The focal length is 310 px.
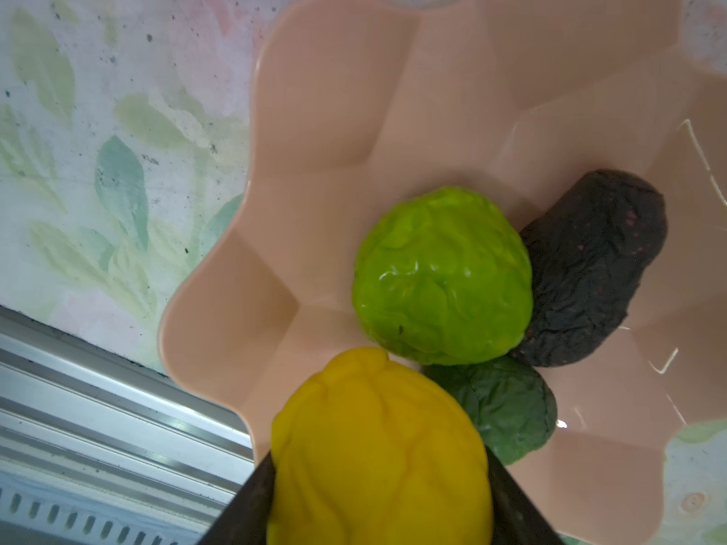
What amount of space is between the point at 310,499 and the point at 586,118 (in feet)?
0.52

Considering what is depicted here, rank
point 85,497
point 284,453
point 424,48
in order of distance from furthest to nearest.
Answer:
point 85,497 > point 424,48 > point 284,453

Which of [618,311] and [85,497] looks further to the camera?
[85,497]

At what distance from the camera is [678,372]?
14.3 centimetres

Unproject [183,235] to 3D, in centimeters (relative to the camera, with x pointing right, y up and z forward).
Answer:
(-9.2, 1.7, 16.3)

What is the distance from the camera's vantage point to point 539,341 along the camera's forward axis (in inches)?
4.92

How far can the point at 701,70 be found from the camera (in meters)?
0.10

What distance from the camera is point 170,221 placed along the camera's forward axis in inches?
6.33

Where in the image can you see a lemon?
[367, 425]

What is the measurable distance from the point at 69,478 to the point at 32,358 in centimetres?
8.1

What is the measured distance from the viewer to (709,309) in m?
0.13

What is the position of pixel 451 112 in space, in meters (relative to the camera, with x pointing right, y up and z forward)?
(0.035, 0.059, 0.122)

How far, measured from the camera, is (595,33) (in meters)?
0.10

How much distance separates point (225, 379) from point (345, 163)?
0.09 metres

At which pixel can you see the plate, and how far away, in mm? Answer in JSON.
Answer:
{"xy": [330, 118], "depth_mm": 106}

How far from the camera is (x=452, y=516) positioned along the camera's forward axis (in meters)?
0.06

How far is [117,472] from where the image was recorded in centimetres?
19.9

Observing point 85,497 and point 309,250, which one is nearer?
point 309,250

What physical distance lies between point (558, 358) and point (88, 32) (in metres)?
0.24
